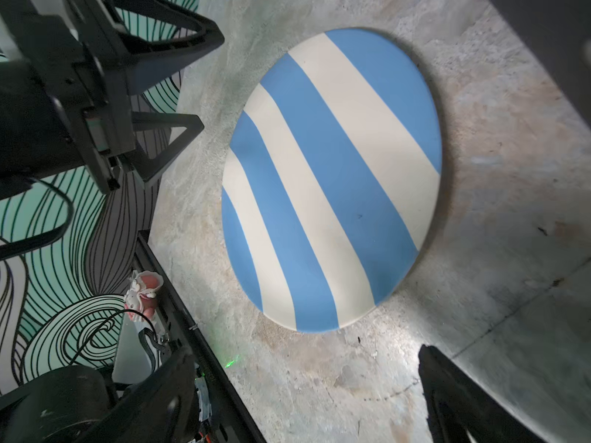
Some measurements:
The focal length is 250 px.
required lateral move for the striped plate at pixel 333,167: right
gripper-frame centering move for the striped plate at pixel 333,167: 2.2 centimeters to the right and 3.9 centimeters up
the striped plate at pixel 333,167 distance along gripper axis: 10.8 centimeters
